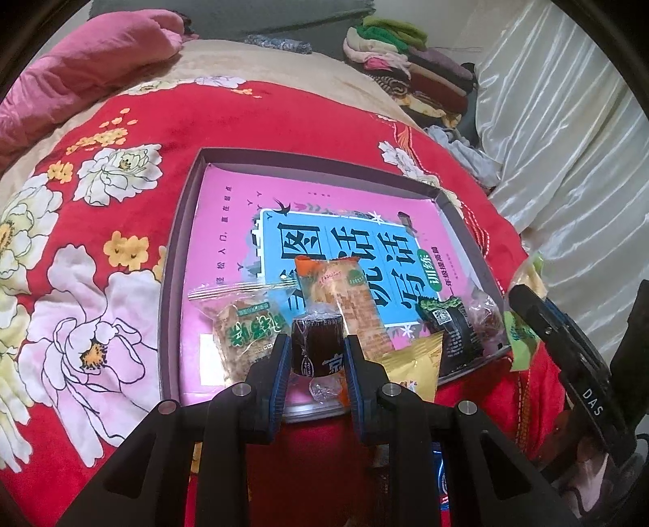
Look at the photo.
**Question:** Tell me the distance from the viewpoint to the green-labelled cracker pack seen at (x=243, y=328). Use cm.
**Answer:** 12.6

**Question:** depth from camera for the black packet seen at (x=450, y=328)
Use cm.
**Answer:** 18.0

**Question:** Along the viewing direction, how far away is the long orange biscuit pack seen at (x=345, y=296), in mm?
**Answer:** 162

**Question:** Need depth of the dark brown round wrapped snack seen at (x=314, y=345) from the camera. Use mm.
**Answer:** 111

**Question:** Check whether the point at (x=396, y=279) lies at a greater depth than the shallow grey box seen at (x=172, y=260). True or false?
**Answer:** true

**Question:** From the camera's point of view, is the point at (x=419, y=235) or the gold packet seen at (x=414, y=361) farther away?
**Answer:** point at (x=419, y=235)

